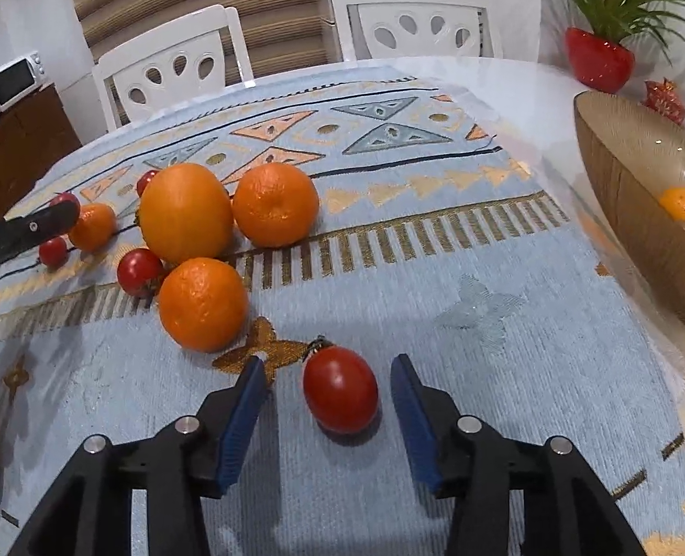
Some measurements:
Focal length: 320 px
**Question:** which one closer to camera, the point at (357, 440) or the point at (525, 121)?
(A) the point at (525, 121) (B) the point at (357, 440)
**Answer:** (B)

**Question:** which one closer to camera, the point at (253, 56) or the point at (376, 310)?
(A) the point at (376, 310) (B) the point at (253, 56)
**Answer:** (A)

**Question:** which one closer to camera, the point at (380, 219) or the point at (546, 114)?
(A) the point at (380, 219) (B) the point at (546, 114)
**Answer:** (A)

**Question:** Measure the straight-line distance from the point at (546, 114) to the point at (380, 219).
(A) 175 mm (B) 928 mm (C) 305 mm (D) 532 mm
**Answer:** (C)

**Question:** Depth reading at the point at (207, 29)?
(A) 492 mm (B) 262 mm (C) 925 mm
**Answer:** (A)

